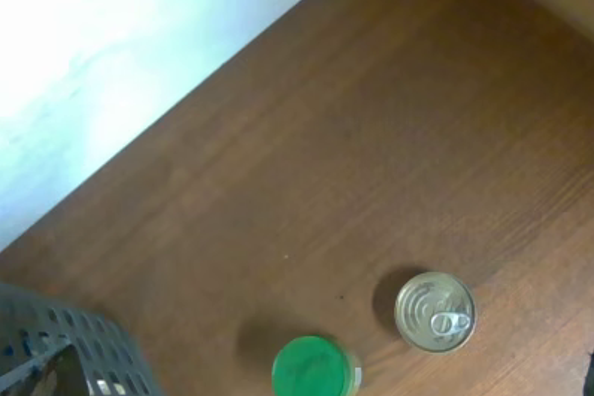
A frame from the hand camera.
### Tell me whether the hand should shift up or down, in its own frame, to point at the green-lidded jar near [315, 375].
down

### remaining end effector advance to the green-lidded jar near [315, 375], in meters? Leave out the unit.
0.239

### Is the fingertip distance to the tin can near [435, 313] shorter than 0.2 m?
no

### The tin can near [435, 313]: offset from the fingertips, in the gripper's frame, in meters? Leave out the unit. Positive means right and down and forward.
0.089, 0.222, 0.298

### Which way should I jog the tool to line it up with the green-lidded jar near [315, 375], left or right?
left

